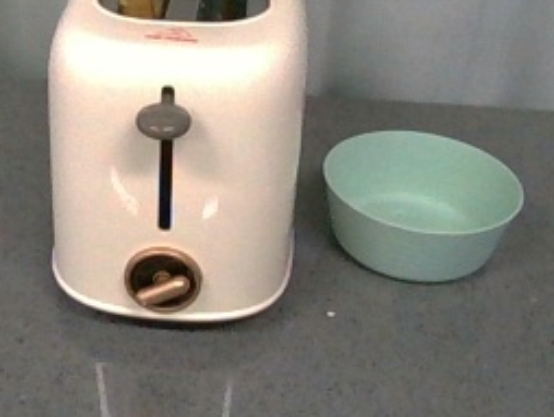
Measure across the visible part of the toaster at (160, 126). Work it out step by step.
Actual size ≈ 12.0 cm
Edge pixels: (51, 126), (299, 126)
Size in pixels = 299 - 51 = 248 px
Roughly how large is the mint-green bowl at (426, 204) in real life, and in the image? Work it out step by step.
Actual size ≈ 11.3 cm
Edge pixels: (330, 206), (520, 206)
Size in pixels = 520 - 330 = 190 px
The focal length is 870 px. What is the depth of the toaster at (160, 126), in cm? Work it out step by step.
Distance from the camera = focal length * actual size / size in pixels = 870 * 12.0 / 248 = 42.1 cm
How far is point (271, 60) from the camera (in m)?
0.398
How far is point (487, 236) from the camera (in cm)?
49.4
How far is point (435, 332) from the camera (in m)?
0.482
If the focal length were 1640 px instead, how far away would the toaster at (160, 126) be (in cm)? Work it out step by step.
Distance from the camera = focal length * actual size / size in pixels = 1640 * 12.0 / 248 = 79.4 cm
